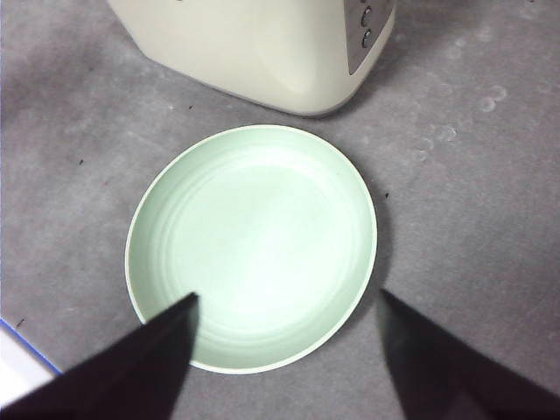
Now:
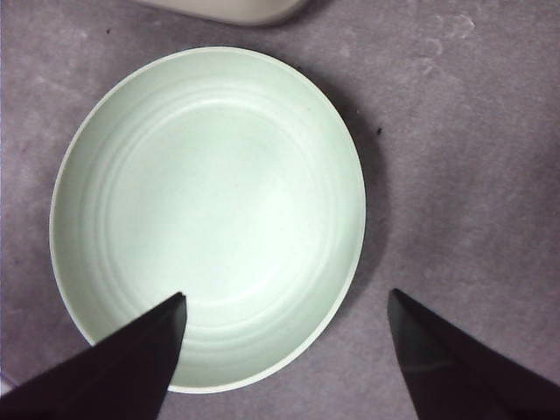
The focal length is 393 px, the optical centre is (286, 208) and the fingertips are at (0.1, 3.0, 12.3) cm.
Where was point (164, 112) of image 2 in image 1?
[228, 166]
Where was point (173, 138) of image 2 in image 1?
[232, 185]
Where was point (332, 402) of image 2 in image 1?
[339, 397]
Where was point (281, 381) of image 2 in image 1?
[297, 378]
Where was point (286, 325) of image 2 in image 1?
[306, 331]
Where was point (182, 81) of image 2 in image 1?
[246, 146]
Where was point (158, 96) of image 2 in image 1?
[226, 154]
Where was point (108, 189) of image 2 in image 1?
[175, 217]
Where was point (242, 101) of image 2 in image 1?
[288, 164]
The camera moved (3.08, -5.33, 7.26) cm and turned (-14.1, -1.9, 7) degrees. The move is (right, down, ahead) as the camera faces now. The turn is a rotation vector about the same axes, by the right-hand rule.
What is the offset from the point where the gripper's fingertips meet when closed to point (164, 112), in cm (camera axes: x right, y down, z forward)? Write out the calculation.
In image 1: (228, 166)
Lens distortion: small
Without the rotation = (228, 166) rotated by (14.1, 1.9, -7) degrees = (227, 71)
Disparity in x = 227 - 164 = 63 px
Pixels from centre = 227 - 286 = -59 px
Depth = (focal length * move right - pixels from centre * move ahead) / disparity = (393 * 3.08 - (-59) * 7.26) / 63 = (1210.44 - (-428.34)) / 63 = 1638.78 / 63 = 26.0 cm
Right of the camera = (x - centre x) * depth / focal length = (164 - 286) * 26.0 / 393 = -8.1 cm
Down from the camera = (y - centre y) * depth / focal length = (112 - 208) * 26.0 / 393 = -6.4 cm
From the fingertips = (right, down, depth) - fingertips = (-8.1, -6.4, 26.0) - (0.1, 3.0, 12.3) = (-8.2, -9.4, 13.7) cm
Between the fingers? no
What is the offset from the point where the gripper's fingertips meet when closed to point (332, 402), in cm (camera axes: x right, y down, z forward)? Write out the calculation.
In image 1: (339, 397)
Lens distortion: small
Without the rotation = (339, 397) rotated by (14.1, 1.9, -7) degrees = (363, 282)
Disparity in y = 282 - 402 = -120 px
Pixels from centre = 282 - 208 = 74 px
Depth = (focal length * move down - pixels from centre * move ahead) / disparity = (393 * (-5.33) - 74 * 7.26) / (-120) = (-2094.69 - 537.24) / (-120) = -2631.93 / (-120) = 21.9 cm
Right of the camera = (x - centre x) * depth / focal length = (332 - 286) * 21.9 / 393 = 2.6 cm
Down from the camera = (y - centre y) * depth / focal length = (402 - 208) * 21.9 / 393 = 10.8 cm
From the fingertips = (right, down, depth) - fingertips = (2.6, 10.8, 21.9) - (0.1, 3.0, 12.3) = (2.5, 7.8, 9.6) cm
Between the fingers? no
